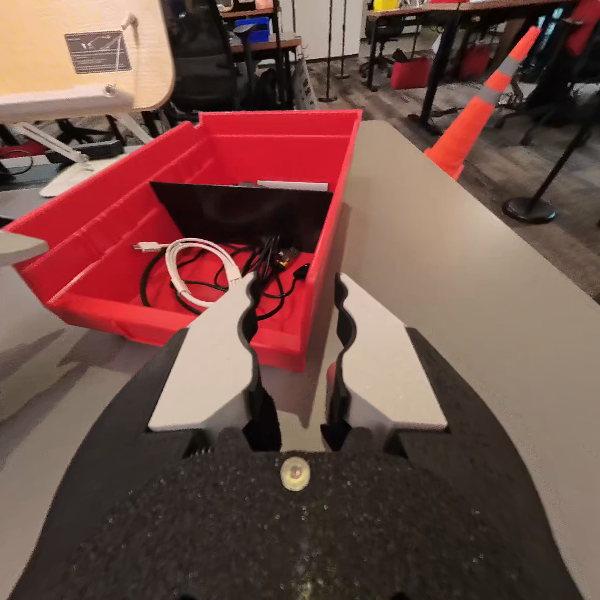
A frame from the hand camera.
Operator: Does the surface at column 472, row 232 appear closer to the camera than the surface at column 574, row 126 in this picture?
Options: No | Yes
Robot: Yes
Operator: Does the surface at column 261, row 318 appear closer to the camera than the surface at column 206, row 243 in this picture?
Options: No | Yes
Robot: Yes
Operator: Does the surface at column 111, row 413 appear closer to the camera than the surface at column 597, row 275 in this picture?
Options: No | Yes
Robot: Yes
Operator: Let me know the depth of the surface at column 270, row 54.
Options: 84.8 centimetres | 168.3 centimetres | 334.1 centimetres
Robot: 168.3 centimetres
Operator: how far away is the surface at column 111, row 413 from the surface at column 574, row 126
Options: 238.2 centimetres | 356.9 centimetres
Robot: 356.9 centimetres
